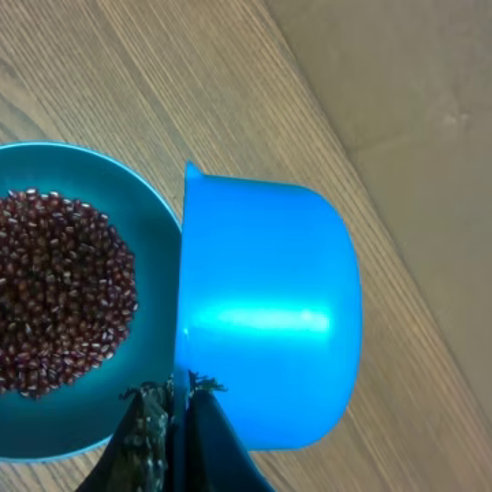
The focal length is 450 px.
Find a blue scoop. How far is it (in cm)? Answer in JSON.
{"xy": [269, 312], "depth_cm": 10.2}
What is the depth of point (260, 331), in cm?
10.1
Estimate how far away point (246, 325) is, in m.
0.10
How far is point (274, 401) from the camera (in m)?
0.10
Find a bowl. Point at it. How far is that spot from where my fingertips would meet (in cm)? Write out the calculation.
Where the fingertips would meet: pixel (185, 406), depth ≈ 9.5 cm
Bowl: pixel (8, 428), depth ≈ 24.9 cm
Ahead = object depth − fingertip depth = 24.9 − 9.5 = 15.4 cm
Right of the fingertips ≈ -10.0 cm
Down from the fingertips ≈ 6.9 cm
Straight-line distance = √(ahead² + right² + down²) = √(15.4² + (-10.0)² + 6.9²) = 19.6 cm
